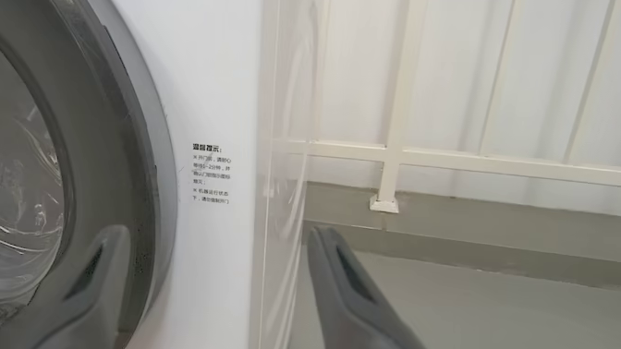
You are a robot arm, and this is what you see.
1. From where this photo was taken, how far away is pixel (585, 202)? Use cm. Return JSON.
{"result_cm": 130.3}
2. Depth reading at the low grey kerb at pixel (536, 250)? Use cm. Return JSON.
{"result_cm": 116.0}
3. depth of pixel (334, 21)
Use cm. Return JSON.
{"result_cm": 111.8}
